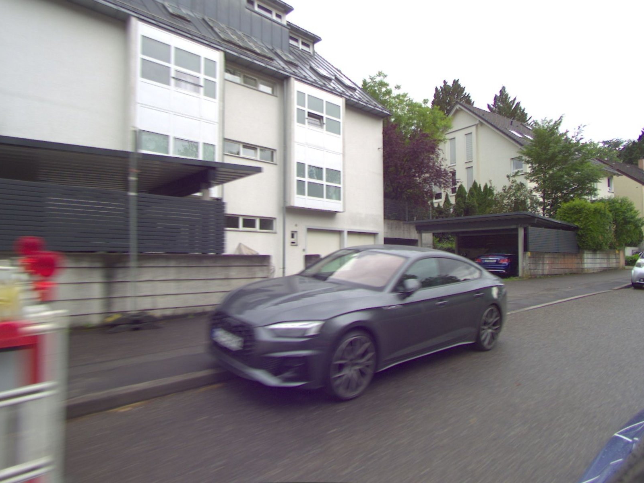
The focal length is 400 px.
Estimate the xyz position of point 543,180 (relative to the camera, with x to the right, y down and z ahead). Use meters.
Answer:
(14.15, -3.57, 24.56)

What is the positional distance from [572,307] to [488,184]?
2256 cm

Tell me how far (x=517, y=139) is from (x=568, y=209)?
39.1 feet

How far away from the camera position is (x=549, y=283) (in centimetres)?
1375

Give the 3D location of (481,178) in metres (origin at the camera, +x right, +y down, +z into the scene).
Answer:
(13.85, -4.97, 32.74)

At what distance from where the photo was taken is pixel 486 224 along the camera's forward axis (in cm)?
1829

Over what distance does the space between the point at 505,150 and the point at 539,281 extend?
1983 cm

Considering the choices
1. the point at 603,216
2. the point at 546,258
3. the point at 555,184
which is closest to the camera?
the point at 546,258

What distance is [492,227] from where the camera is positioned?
59.5 ft

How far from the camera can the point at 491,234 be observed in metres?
22.7

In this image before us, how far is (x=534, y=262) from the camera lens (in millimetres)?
16089

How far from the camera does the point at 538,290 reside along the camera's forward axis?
39.5 ft

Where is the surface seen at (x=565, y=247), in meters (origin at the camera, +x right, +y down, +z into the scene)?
(11.37, 0.27, 18.04)

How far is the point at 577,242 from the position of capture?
1906 cm

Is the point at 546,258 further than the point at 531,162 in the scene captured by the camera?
No

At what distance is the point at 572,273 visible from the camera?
1774 cm

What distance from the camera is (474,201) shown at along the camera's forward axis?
26.8m

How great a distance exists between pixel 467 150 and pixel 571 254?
1867 cm

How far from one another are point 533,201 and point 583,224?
5412 mm

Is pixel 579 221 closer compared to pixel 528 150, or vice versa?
pixel 579 221

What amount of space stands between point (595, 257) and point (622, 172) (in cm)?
2462

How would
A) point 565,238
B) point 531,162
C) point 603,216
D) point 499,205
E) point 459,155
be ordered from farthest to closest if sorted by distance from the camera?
point 459,155 → point 499,205 → point 531,162 → point 603,216 → point 565,238

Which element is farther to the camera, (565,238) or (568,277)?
(565,238)
